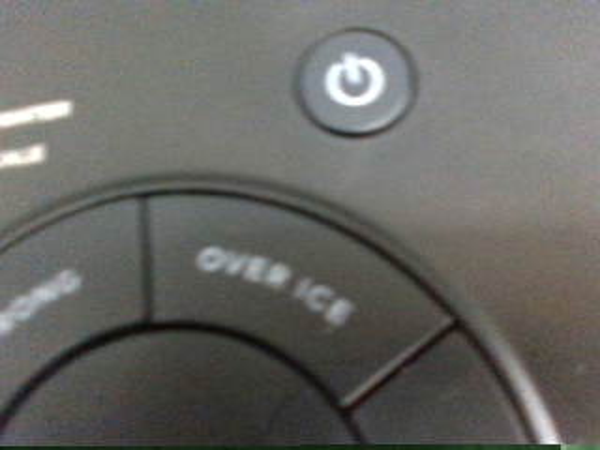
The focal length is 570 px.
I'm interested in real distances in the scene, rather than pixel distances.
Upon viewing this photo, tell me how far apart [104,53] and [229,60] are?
0.014 metres

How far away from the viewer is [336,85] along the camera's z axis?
0.198ft

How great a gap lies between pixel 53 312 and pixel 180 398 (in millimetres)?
15

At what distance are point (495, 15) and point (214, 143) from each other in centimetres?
3.2

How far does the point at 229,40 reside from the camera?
0.207 feet

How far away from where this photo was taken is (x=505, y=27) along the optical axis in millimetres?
60

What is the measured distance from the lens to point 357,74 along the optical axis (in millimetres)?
60

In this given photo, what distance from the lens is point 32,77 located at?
0.065 m

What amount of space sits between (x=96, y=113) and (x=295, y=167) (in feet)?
0.075

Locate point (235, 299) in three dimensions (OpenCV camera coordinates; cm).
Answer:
(-0.7, 0.7, 5.5)

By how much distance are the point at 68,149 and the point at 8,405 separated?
2.6 centimetres

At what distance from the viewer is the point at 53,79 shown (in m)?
0.064

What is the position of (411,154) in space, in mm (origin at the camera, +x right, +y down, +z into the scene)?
(10, -7, 58)

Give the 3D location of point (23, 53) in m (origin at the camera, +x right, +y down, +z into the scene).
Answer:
(-0.032, -0.019, 0.066)

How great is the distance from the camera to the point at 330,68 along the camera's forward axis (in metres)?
0.061

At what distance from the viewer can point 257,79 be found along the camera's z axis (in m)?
0.062

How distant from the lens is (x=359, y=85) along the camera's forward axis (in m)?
0.060

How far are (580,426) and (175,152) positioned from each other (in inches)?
1.83
